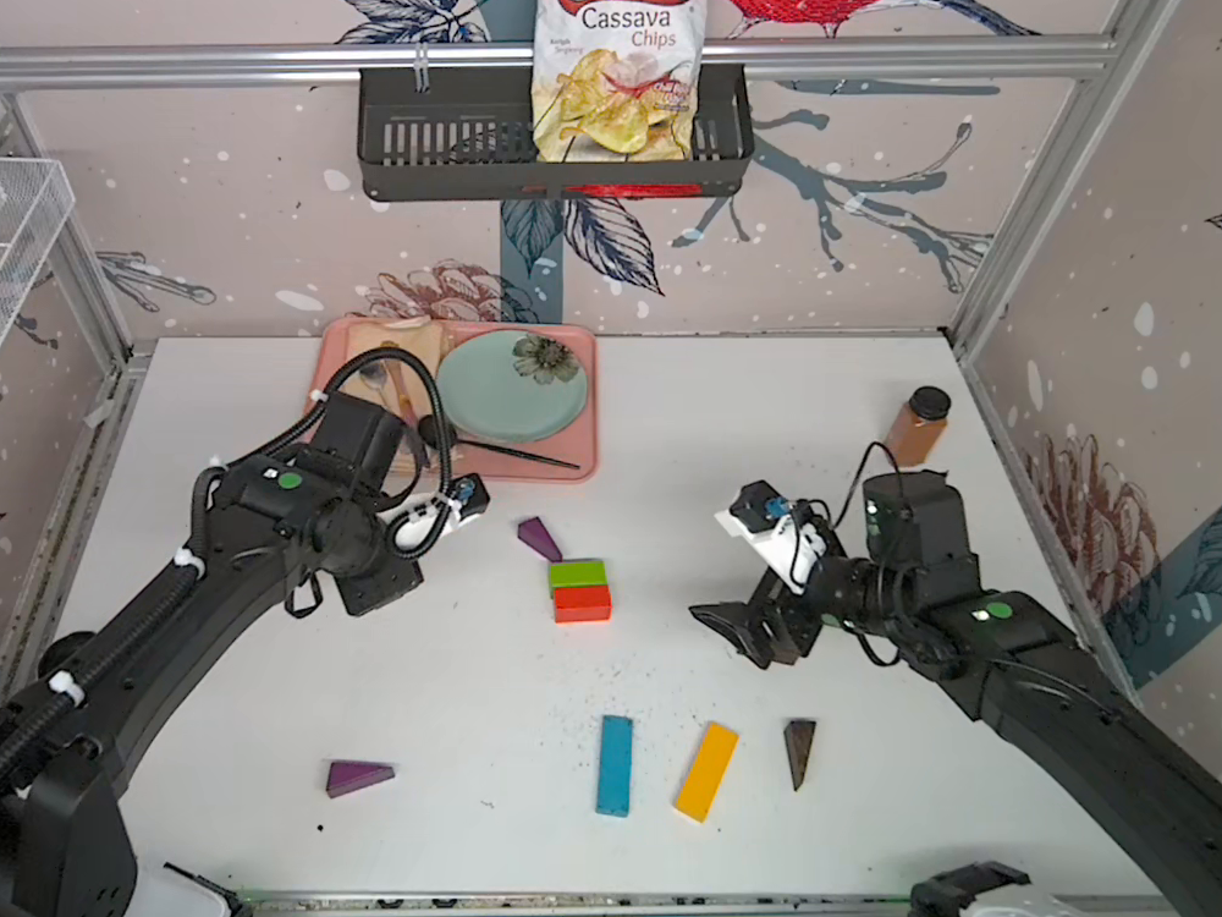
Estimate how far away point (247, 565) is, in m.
0.535
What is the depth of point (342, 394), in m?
0.670
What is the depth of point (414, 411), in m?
1.142
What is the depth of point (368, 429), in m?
0.656
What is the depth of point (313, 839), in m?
0.831
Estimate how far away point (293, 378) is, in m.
1.199
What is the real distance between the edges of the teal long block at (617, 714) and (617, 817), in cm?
9.4
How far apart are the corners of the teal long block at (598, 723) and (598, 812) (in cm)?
8.0
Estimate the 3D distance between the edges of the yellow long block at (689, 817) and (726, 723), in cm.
9.7
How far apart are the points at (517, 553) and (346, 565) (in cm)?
36.2
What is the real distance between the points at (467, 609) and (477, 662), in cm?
6.3
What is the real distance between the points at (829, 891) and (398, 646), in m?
0.466
